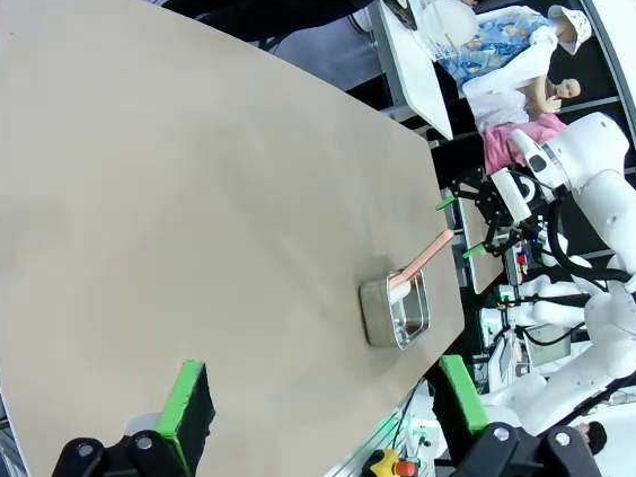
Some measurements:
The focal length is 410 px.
I'd like the distance from the camera to pixel column 586, row 62.
344.9 cm
Give the 3D distance separating pixel column 222, row 52 and pixel column 634, row 132.
433.6 cm
What's farther from the viewpoint: pixel column 245, row 417 or pixel column 634, row 132?
pixel column 634, row 132
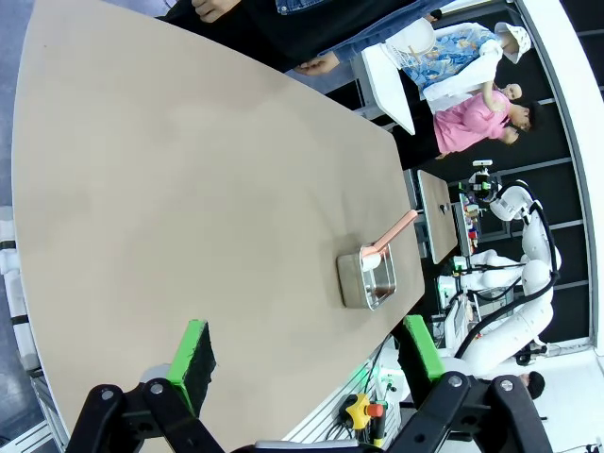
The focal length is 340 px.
I'd like the distance from the camera to pixel column 166, row 359.
31.4 cm
Give the 3D distance separating pixel column 540, row 148 and pixel column 166, row 359.
455.2 cm
What's farther from the viewpoint: pixel column 199, row 121 or pixel column 560, row 366?
pixel column 560, row 366
